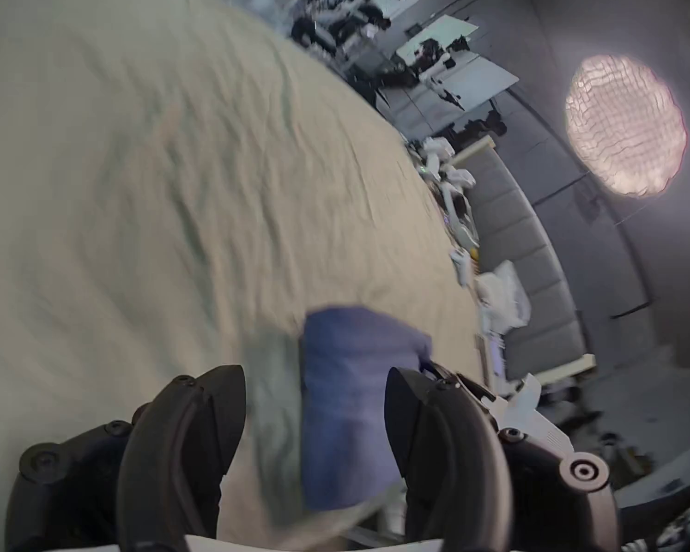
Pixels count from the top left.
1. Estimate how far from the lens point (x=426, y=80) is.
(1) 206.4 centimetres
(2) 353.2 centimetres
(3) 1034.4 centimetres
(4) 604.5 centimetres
(1) 206.4 centimetres
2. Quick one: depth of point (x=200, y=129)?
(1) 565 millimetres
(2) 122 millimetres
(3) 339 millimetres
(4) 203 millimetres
(4) 203 millimetres
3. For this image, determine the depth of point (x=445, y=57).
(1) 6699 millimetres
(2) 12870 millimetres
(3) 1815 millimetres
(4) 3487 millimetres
(3) 1815 millimetres
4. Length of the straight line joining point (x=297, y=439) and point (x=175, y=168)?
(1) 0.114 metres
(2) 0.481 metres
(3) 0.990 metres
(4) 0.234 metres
(4) 0.234 metres
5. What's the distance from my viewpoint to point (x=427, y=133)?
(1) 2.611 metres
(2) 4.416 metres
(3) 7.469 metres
(1) 2.611 metres
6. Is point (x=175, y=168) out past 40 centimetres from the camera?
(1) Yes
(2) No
(2) No
